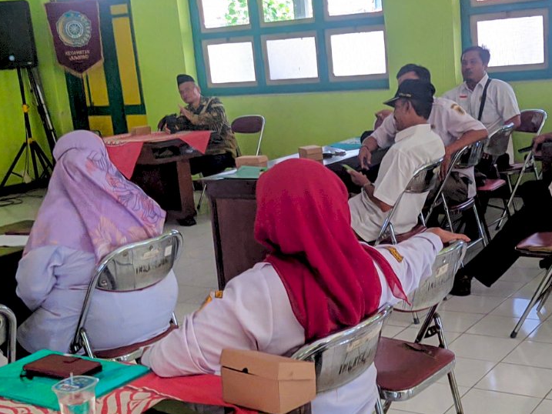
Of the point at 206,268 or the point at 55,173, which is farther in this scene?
the point at 206,268

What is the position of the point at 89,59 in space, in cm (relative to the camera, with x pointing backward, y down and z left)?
(-901, -157, 198)

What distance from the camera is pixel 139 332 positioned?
9.23 ft

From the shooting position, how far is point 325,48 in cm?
764

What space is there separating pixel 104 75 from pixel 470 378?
6785mm

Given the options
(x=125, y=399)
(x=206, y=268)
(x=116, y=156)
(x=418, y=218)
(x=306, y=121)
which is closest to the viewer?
(x=125, y=399)

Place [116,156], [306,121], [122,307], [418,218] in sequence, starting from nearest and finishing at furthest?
[122,307] → [418,218] → [116,156] → [306,121]

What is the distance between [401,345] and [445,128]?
3068 mm

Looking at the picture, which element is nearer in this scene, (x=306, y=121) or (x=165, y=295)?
(x=165, y=295)

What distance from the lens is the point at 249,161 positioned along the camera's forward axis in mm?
4960

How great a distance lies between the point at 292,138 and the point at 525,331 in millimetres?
4603

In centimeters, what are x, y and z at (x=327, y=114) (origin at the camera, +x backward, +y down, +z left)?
(-773, -88, -49)

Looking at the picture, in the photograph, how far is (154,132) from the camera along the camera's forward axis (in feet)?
24.5

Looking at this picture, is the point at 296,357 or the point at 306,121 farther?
the point at 306,121

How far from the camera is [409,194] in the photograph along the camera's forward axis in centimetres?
413

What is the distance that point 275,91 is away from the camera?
8020 mm

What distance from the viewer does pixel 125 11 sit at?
28.7 ft

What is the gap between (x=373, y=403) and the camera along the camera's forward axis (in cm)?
195

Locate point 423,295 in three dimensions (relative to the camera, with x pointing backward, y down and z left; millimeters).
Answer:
(-2250, 250, -416)

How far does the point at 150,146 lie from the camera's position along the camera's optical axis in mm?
6588

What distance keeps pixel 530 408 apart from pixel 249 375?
180cm

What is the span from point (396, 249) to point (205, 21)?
6.48 meters

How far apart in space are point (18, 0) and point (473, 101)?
17.6 feet
